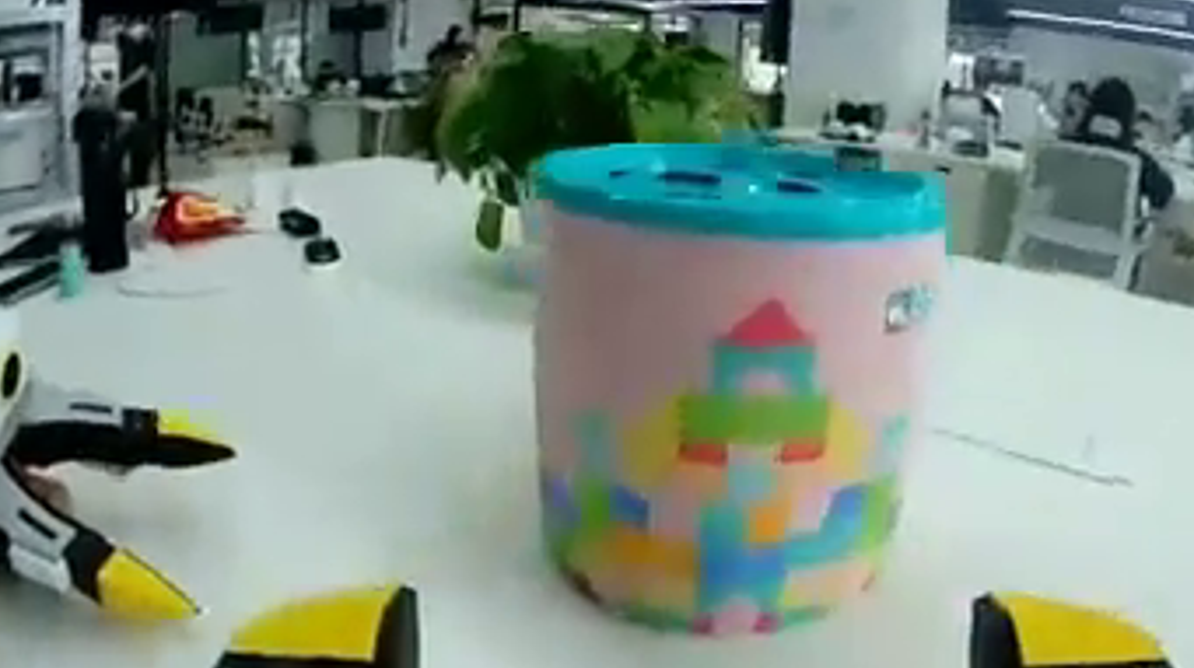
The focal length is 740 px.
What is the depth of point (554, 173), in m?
0.309
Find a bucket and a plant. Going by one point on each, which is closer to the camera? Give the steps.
Bucket: pixel (733, 379), depth ≈ 27.2 cm
Plant: pixel (575, 99), depth ≈ 69.9 cm
Depths: 27.2 < 69.9
Answer: bucket
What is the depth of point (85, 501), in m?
0.331
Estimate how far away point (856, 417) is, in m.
0.288
